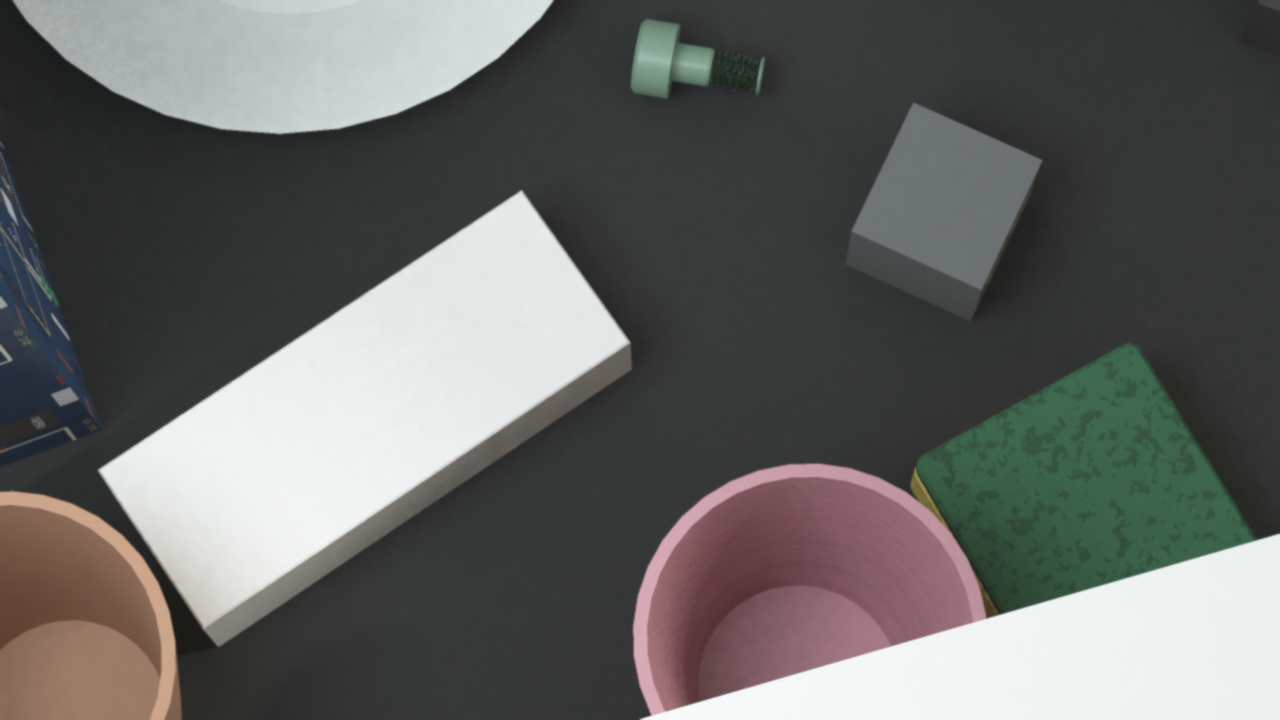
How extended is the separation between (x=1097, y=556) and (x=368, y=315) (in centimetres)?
18.5

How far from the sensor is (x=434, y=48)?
82.3 centimetres

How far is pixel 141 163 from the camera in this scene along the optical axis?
83.2 cm

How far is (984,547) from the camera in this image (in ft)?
2.558

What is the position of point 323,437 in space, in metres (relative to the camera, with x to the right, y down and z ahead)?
(-0.076, 0.019, 0.785)

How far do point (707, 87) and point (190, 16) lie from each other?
0.437ft

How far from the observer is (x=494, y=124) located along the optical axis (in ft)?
2.733

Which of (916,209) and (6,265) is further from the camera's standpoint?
(916,209)

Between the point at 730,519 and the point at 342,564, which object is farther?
the point at 342,564

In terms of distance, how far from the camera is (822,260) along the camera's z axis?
82.3cm

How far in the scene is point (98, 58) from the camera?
0.820 m

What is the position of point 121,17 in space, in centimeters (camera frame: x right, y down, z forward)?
(-13.2, -8.7, 82.8)

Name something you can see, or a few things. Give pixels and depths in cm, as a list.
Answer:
- block (942, 211): 79.5 cm

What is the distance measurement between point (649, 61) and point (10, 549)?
0.201m

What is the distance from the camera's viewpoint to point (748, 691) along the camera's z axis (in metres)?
0.377

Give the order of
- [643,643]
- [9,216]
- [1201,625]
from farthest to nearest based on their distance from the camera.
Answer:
[9,216] → [643,643] → [1201,625]

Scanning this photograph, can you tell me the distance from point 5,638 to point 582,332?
0.522 ft

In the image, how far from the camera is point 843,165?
82.9 centimetres
